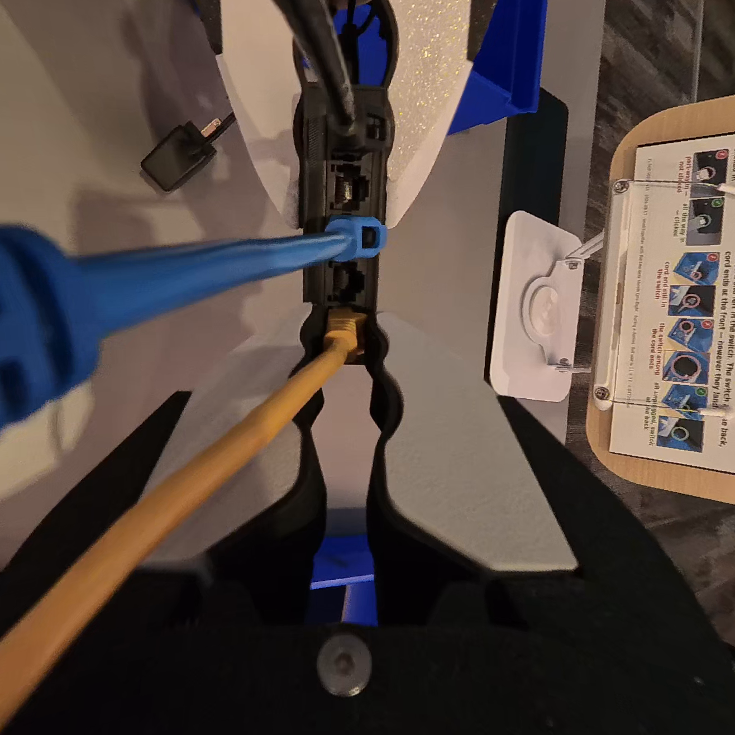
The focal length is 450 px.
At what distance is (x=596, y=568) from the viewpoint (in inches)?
2.57

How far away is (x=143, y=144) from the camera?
30.9 centimetres

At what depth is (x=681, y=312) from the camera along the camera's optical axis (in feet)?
1.32

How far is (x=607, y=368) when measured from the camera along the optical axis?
1.366ft

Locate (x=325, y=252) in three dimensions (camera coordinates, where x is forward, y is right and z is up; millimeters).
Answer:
(101, -10, 27)

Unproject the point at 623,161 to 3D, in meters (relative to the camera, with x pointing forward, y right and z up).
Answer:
(0.433, 0.241, 0.198)

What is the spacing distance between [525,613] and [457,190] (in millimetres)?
493

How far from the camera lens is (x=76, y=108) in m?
0.28

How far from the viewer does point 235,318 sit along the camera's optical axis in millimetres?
358

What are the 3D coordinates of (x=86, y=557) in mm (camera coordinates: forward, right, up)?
(57, -36, -24)

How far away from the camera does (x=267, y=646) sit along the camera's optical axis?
51mm

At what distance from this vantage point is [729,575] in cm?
310.4

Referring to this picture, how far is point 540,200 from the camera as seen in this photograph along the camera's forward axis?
578mm

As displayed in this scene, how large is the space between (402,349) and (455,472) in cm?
3.8
